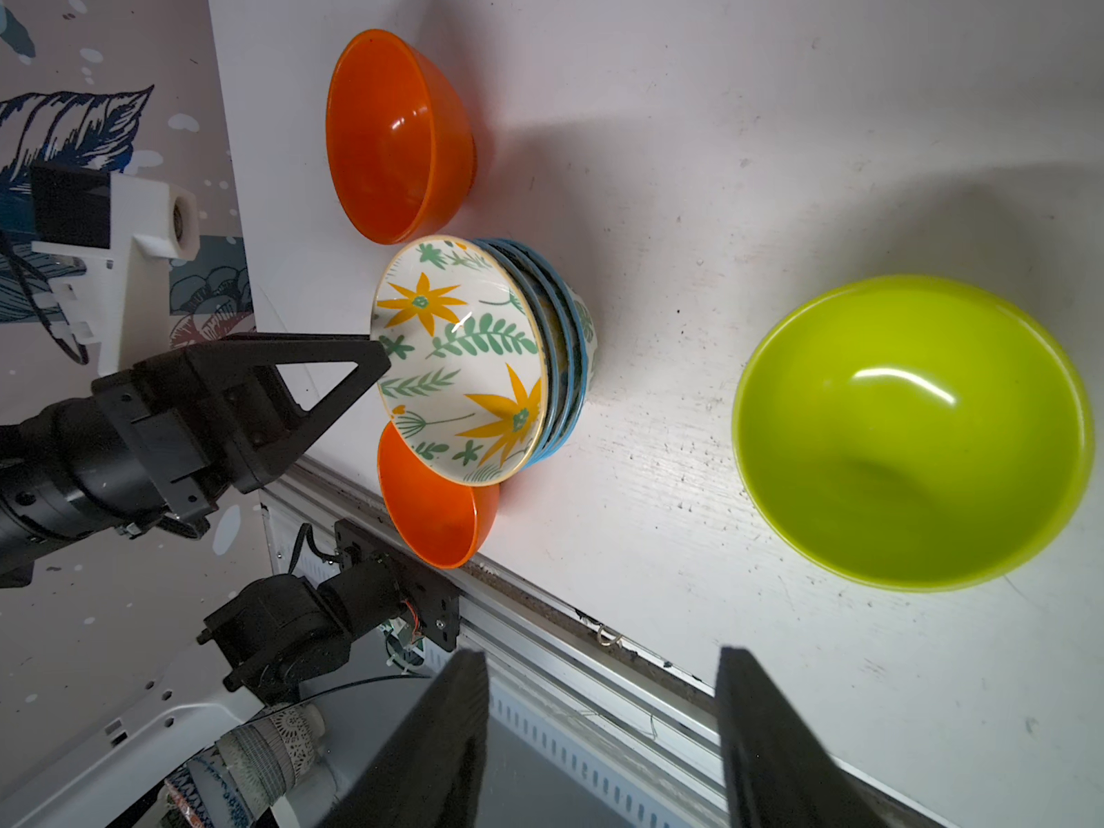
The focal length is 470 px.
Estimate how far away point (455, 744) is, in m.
0.08
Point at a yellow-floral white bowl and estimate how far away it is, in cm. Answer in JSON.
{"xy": [462, 386], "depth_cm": 28.1}
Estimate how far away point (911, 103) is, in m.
0.19
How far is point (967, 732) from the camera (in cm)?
22.7
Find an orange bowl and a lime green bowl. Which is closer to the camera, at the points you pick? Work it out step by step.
Orange bowl: pixel (398, 122), depth: about 31.4 cm
Lime green bowl: pixel (913, 435), depth: about 20.3 cm
Comparison: 20.3 < 31.4
Answer: lime green bowl
